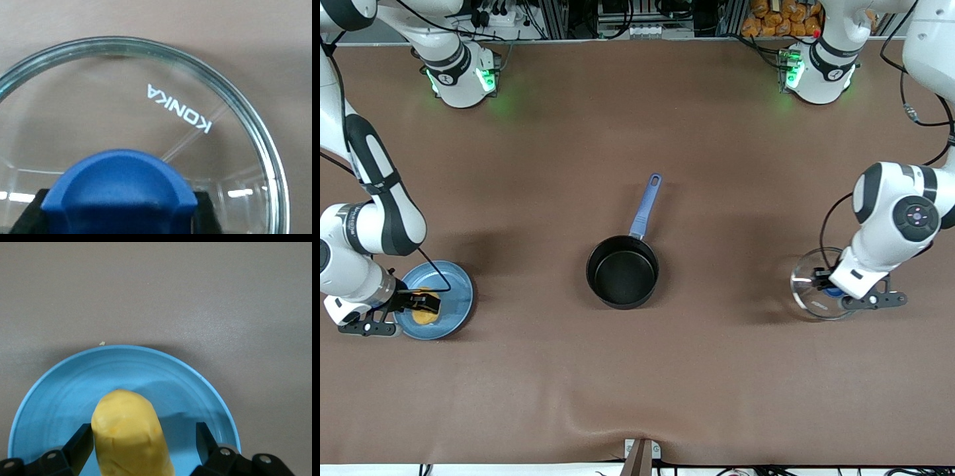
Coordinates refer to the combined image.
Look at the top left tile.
So is the lid at <123, 107> further from the camera than 32 centimeters, would you say? Yes or no?
No.

the depth at pixel <190, 183> in centimeters? Digits only.
23.1

What's the difference between how far pixel <56, 21> is and how far pixel <75, 171> is from the camera in centimeters? Digits only.
7.8

Say how far pixel <56, 21> is from the lid at <123, 107>. (in centimeters) Digits only.
6.6

Find the distance between pixel <136, 176> and the camera. (in centimeters) Digits only.
15.0

